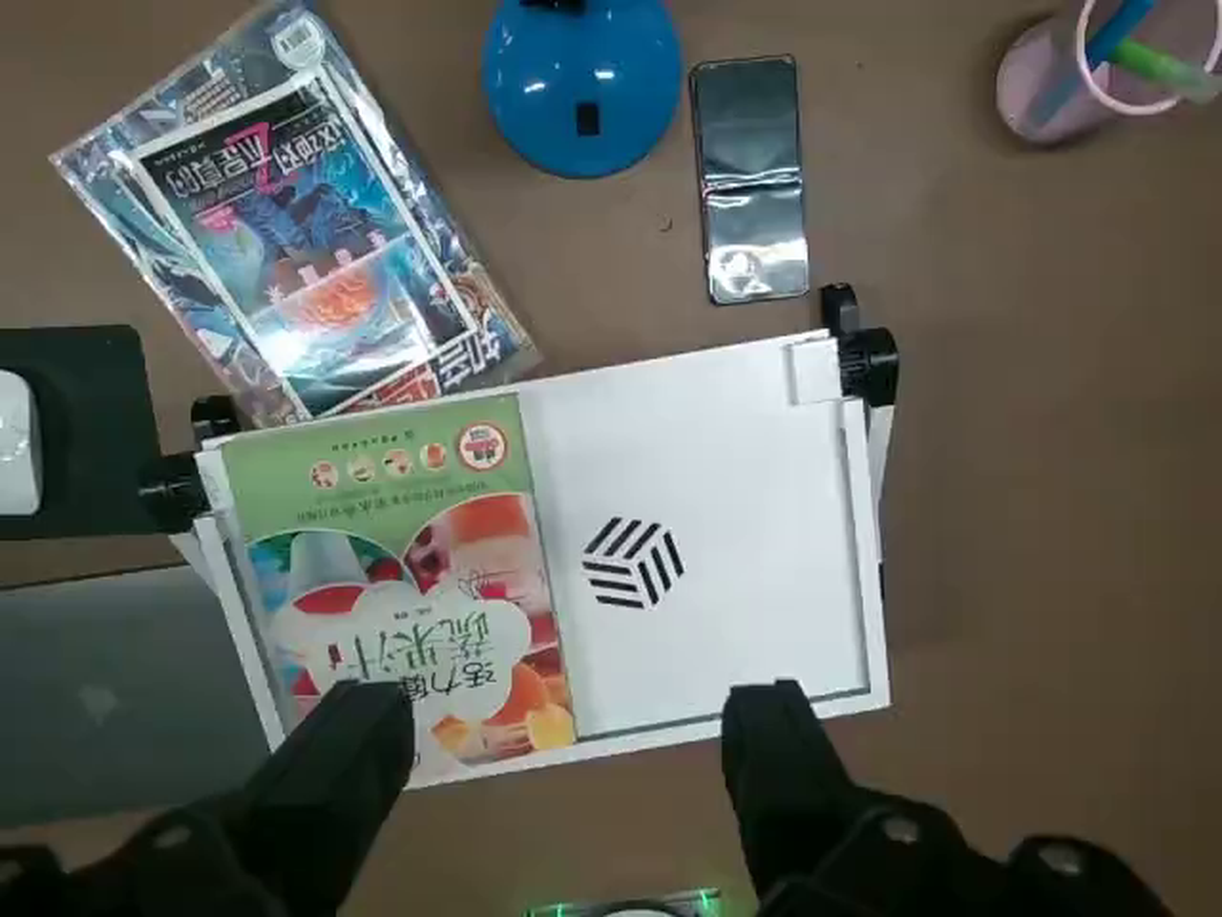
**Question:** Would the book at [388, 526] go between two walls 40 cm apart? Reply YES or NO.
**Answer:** YES

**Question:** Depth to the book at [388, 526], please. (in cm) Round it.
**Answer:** 45 cm

